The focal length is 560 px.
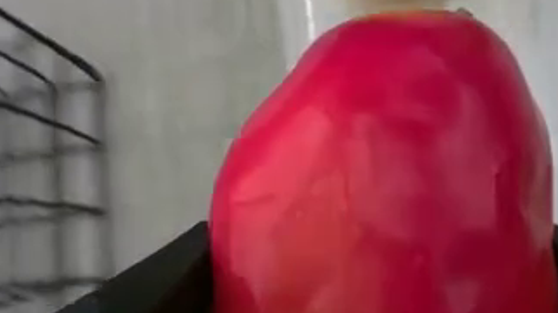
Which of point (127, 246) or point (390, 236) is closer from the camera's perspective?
point (390, 236)

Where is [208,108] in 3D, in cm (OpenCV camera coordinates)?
(-2.9, -2.0, 23.9)

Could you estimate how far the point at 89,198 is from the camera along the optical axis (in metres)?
0.251

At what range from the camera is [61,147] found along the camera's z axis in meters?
0.258

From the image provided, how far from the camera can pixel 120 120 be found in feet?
0.823

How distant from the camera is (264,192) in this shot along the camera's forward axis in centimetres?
8.7

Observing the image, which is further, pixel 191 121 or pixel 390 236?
pixel 191 121

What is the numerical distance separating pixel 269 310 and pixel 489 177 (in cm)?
3.8

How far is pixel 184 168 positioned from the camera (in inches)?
9.43

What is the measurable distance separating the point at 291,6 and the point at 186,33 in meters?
0.048

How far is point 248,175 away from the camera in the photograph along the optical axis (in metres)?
0.090

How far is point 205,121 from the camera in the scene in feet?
0.784

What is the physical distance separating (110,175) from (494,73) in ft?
0.639

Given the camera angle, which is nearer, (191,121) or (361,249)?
(361,249)

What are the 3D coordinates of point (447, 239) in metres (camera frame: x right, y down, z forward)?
(0.024, 0.012, 0.078)

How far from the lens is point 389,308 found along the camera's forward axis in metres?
0.077

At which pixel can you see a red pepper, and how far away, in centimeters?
(387, 249), 7.8 centimeters

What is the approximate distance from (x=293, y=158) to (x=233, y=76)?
0.157 meters
